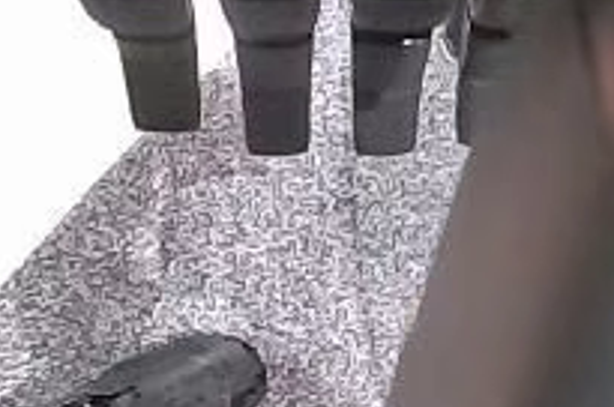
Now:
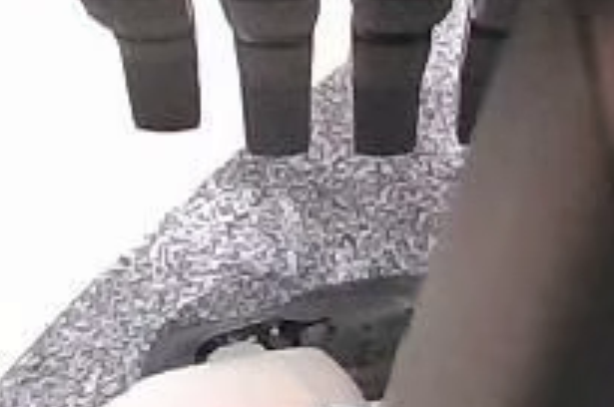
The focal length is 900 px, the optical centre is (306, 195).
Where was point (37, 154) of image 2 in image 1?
out of view
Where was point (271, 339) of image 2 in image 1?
out of view
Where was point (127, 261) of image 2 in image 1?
out of view
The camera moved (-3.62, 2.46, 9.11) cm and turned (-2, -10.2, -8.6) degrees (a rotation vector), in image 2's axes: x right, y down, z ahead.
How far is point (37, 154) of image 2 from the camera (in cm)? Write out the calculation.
In image 1: out of view, so can't triangulate
Estimated depth ≈ 54.8 cm
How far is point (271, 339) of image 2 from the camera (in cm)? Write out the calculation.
In image 1: out of view, so can't triangulate
Estimated depth ≈ 51.0 cm
